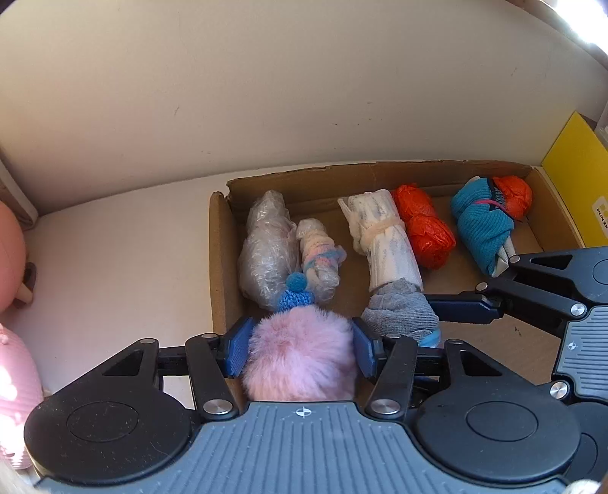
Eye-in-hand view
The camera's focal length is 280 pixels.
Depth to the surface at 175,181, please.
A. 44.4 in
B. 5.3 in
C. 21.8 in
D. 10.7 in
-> D.
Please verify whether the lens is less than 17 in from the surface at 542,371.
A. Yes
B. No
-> A.
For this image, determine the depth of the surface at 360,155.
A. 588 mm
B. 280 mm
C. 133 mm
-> B.
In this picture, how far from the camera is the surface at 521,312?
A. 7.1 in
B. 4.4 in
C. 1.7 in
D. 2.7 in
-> B.
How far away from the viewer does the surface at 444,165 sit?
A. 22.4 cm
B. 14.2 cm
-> A.
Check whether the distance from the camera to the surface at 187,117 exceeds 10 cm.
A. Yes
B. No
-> A.
